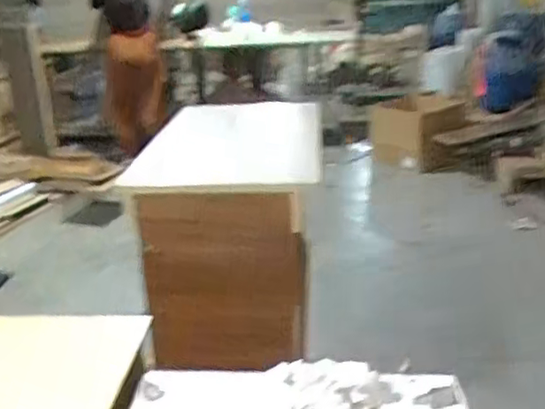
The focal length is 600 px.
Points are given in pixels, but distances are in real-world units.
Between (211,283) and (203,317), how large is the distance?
99mm

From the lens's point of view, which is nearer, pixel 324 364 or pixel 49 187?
pixel 324 364

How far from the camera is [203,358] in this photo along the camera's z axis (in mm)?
1334

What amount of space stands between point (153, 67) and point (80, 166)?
56.5cm

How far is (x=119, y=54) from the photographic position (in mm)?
2723

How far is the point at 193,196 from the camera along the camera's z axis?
3.440 ft

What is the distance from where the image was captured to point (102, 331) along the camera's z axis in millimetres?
883

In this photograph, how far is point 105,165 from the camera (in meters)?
2.78

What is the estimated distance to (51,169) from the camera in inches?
104.00

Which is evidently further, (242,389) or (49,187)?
(49,187)

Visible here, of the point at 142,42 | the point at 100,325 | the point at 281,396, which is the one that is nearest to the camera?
the point at 281,396

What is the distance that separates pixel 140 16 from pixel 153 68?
29.5cm

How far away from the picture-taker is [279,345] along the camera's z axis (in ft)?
4.34

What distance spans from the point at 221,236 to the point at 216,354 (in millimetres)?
349

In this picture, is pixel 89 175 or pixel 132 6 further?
pixel 89 175

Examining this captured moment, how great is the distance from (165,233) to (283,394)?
0.52 m

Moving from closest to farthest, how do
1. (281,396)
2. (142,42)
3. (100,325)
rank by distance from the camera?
(281,396) < (100,325) < (142,42)

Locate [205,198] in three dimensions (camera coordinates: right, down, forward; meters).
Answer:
(-0.117, -0.010, 1.052)

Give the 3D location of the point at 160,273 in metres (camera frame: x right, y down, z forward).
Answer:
(-0.220, 0.135, 1.179)

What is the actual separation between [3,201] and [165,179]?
86.9 centimetres

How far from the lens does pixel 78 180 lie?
8.838ft

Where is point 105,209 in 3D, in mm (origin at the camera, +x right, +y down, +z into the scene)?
(-775, 23, 2779)

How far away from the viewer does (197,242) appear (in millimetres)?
1130
